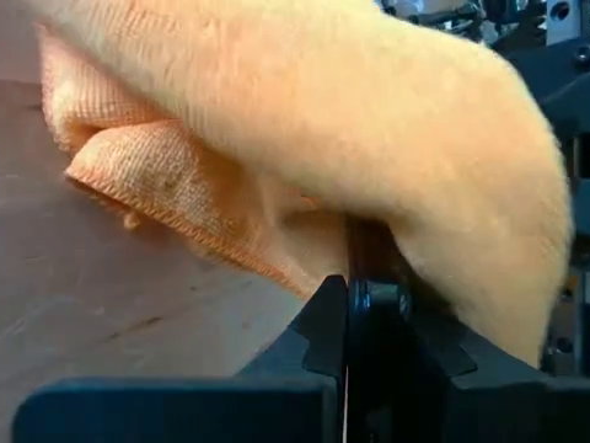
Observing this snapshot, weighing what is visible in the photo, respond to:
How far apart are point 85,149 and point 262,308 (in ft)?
0.400

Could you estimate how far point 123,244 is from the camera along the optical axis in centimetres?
16.3

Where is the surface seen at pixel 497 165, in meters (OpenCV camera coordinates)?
(0.043, -0.012, 0.081)

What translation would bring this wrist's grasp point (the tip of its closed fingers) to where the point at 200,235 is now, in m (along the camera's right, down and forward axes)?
(-0.049, -0.015, 0.026)

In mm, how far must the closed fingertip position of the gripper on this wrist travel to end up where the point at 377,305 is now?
32

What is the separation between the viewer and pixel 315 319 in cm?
7.7

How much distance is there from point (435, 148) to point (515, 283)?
1.35 inches

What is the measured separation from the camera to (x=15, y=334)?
123mm

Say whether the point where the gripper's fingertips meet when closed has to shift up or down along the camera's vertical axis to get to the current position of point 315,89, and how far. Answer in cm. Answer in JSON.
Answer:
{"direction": "up", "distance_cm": 4.8}

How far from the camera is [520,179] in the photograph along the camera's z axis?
0.266 feet

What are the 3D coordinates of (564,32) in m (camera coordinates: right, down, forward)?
(0.103, -0.072, 0.143)

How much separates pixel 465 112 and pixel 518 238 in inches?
1.15

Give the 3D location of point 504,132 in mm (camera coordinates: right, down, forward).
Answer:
(45, -19, 81)

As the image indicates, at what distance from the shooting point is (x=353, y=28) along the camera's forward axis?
87mm

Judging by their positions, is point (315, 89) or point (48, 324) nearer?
point (315, 89)

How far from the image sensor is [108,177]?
5.04 inches

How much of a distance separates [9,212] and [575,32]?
207 millimetres

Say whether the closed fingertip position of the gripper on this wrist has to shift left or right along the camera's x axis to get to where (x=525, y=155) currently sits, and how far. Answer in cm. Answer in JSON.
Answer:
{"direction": "right", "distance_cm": 3.1}

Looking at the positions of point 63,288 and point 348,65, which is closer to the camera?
point 348,65

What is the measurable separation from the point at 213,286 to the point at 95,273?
5.8 centimetres

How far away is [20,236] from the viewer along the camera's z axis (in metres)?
0.133

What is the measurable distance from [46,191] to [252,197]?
7.6 cm

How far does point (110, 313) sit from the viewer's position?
14.9 centimetres

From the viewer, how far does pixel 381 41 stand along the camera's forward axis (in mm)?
86

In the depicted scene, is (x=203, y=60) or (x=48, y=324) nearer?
(x=203, y=60)
